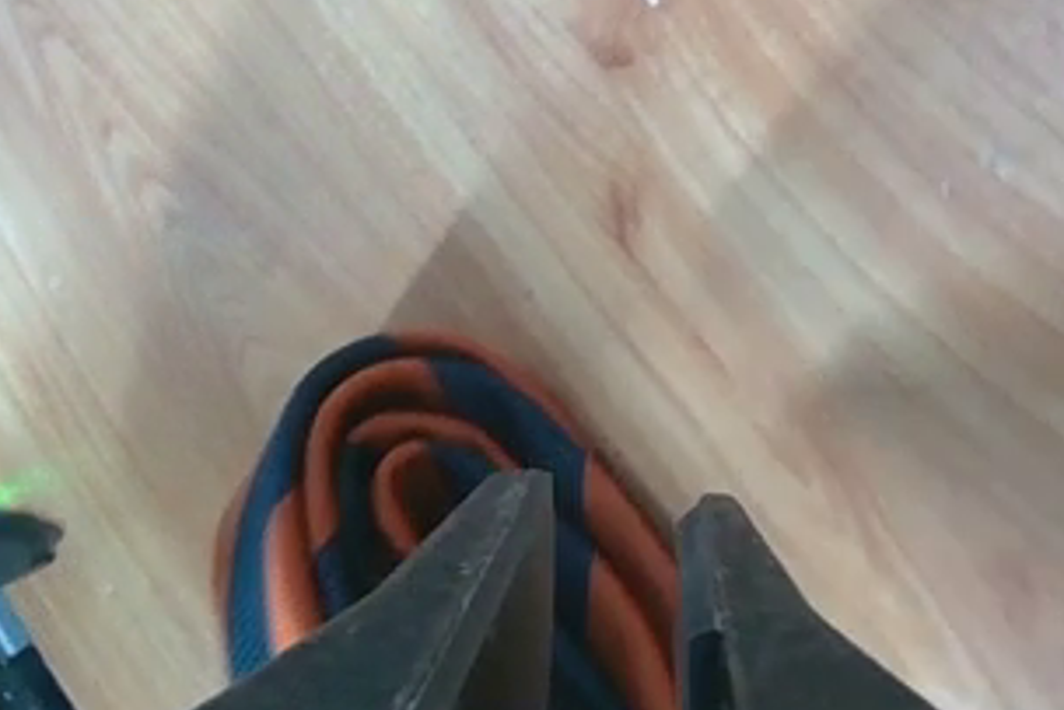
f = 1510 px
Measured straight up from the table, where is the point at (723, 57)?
0.0 inches
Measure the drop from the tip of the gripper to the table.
1.1 inches
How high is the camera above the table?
4.7 inches
